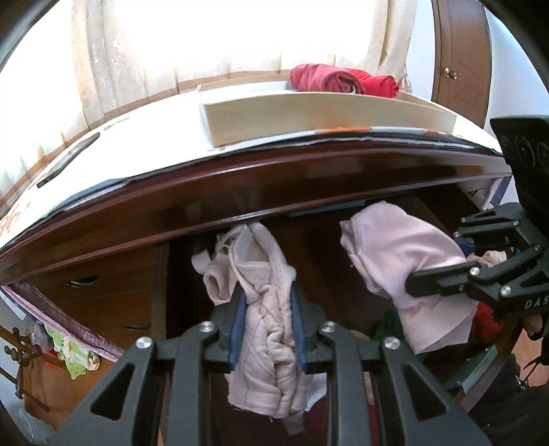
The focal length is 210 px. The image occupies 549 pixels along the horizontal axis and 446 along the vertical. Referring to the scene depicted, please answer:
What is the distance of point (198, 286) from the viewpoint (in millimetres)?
190

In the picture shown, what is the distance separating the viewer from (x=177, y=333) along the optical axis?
12.5 centimetres

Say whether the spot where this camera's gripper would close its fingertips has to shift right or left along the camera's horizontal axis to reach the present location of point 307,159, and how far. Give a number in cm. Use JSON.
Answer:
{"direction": "right", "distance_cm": 2.4}

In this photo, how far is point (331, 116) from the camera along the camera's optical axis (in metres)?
0.121

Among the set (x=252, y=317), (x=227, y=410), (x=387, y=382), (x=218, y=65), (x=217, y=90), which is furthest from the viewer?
(x=218, y=65)

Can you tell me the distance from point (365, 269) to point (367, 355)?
0.260 ft

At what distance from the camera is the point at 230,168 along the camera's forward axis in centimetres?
11.1

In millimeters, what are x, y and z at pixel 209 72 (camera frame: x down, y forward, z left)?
(-467, 456, 170)

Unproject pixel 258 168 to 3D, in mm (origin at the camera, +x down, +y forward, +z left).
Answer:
(-37, 115, 6)

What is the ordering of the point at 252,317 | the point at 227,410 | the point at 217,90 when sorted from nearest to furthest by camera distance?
the point at 252,317 → the point at 227,410 → the point at 217,90

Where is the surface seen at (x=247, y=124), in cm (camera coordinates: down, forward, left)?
(-6.6, 11.4, 1.2)

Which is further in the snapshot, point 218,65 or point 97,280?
point 218,65

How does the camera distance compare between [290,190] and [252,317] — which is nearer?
[252,317]

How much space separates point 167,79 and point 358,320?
0.700 metres

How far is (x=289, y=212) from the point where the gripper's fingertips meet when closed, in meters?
0.060

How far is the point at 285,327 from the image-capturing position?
98 millimetres

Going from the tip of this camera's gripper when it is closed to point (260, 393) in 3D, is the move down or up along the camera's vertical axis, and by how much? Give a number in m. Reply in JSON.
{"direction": "down", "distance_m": 0.038}

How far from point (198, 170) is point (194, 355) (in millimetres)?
92

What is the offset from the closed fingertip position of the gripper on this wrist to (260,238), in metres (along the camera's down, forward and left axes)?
(-0.032, 0.003, 0.005)

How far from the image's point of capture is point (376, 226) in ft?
0.439

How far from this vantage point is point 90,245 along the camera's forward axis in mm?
123

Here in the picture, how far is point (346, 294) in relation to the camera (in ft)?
0.669

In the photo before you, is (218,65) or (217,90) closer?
(217,90)

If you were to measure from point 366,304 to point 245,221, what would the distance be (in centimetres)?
15.0

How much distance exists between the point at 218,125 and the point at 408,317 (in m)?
0.176

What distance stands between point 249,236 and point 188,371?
93 mm

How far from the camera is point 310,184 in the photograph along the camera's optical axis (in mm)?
136
